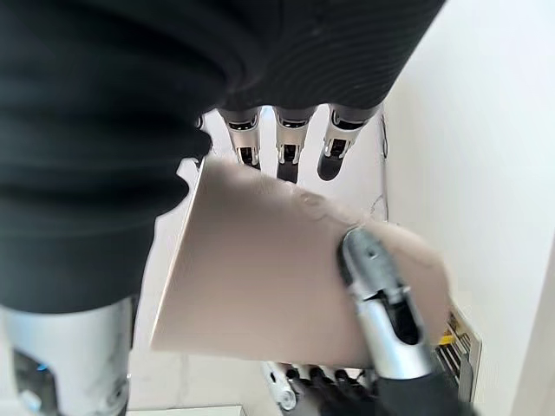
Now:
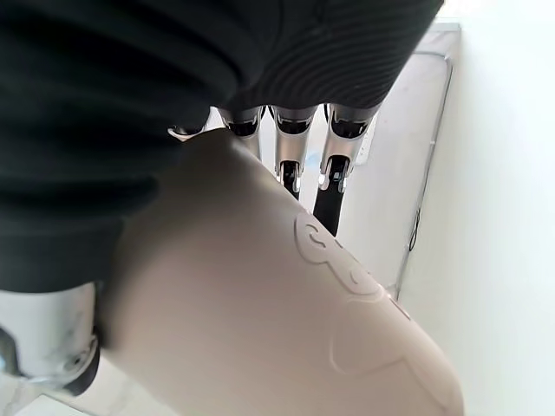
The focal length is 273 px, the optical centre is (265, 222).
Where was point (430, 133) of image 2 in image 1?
hidden
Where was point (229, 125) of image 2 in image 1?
on the gripper
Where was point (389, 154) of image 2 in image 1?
hidden
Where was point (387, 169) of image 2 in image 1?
hidden
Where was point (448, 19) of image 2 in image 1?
out of view
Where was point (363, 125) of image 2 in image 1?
on the gripper
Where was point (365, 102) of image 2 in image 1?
on the gripper
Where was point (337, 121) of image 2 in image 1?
on the gripper
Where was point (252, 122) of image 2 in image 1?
on the gripper
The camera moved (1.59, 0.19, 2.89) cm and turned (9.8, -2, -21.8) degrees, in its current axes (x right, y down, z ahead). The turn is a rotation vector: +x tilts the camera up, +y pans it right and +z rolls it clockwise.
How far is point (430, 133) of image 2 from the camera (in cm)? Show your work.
In image 1: hidden, so can't triangulate
Depth by eye ≈ 66.8 cm
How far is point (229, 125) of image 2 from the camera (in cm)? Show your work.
In image 1: it moves with the camera, so can't triangulate
Depth by eye ≈ 11.7 cm
